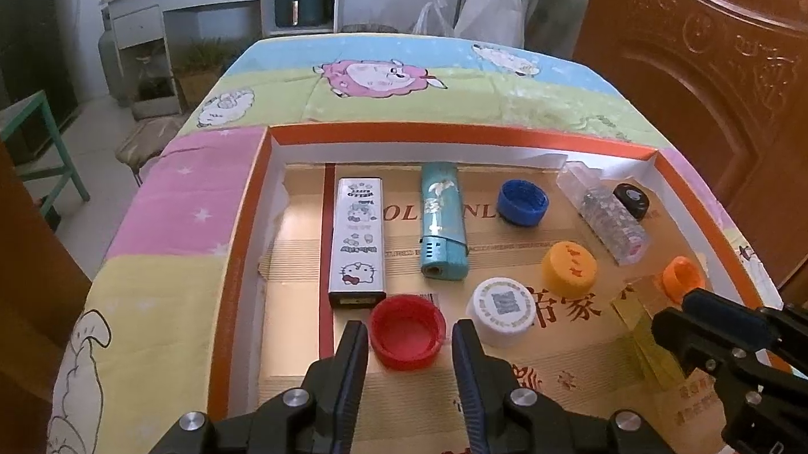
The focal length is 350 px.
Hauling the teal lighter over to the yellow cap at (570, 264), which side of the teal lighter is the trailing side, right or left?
left

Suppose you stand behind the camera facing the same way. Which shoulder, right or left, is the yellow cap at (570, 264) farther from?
left

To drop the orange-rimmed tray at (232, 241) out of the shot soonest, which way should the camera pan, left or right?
right

